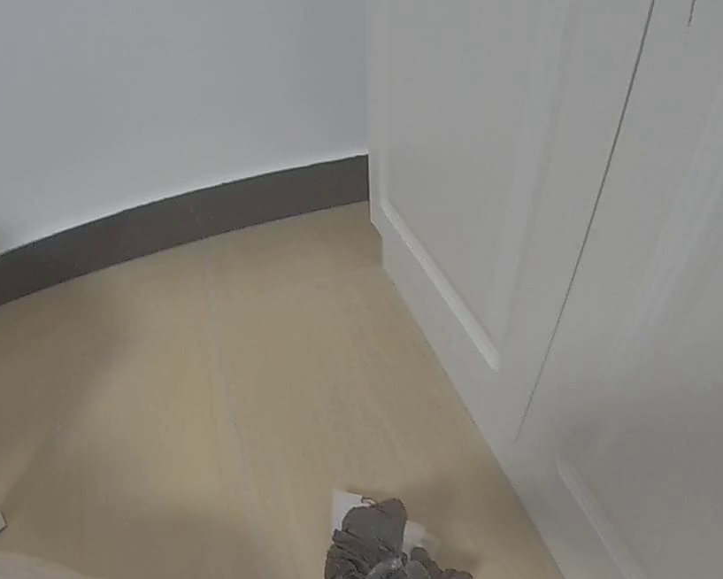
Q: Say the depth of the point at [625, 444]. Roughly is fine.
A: The camera is 23 cm from the point at [625, 444].
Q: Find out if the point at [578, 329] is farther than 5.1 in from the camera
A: yes
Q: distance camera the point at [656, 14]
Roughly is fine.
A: 16 cm, roughly.
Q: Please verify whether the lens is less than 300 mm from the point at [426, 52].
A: no
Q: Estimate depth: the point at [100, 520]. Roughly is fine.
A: It's roughly 43 cm from the lens.
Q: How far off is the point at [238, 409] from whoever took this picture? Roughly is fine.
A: The point at [238, 409] sits about 54 cm away.
